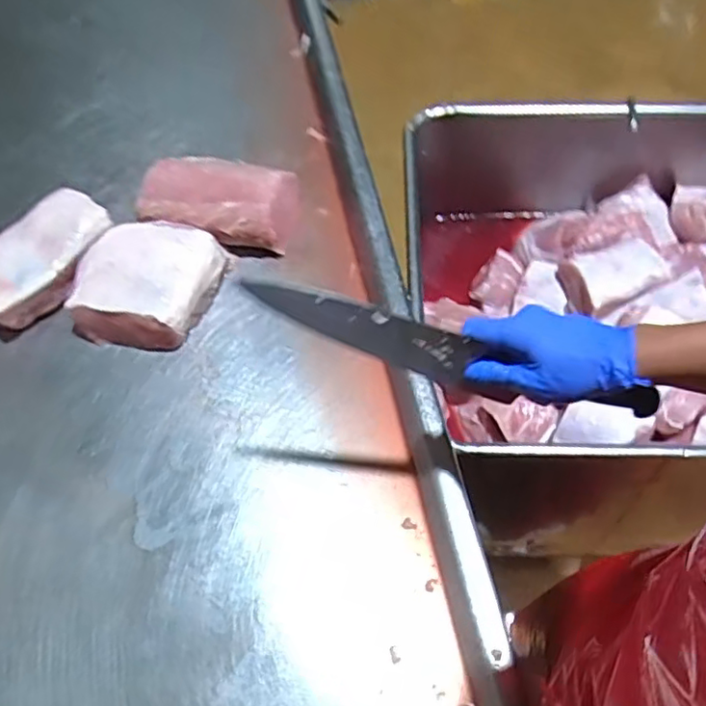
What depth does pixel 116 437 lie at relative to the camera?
73.0 cm

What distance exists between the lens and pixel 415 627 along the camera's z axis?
583mm

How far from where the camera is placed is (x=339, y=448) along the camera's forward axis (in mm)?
693

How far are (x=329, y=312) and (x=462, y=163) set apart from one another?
0.821 metres

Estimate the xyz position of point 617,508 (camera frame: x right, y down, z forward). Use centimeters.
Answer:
(43.0, 25.1, 94.6)

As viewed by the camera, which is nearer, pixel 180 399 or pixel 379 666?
pixel 379 666

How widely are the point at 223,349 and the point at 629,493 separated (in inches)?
24.54

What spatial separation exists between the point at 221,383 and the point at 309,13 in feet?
1.919

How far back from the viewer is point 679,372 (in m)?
0.446

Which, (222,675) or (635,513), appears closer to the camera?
(222,675)

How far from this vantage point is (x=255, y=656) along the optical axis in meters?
0.584

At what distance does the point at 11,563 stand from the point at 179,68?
82.2cm

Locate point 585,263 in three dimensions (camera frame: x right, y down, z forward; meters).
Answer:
(0.375, -0.137, 1.013)

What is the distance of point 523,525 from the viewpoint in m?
1.092

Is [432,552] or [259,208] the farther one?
[259,208]

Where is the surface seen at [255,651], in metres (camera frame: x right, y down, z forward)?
(-0.096, 0.295, 0.587)

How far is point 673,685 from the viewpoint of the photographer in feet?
0.761

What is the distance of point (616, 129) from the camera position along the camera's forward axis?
1.149m

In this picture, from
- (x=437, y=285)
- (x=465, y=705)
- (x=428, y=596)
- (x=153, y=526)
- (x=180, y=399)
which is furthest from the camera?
(x=437, y=285)

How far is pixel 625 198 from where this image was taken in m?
1.226

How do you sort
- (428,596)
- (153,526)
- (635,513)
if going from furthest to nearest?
(635,513), (153,526), (428,596)

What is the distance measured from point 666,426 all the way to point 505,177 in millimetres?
599

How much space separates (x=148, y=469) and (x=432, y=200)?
82.9 centimetres
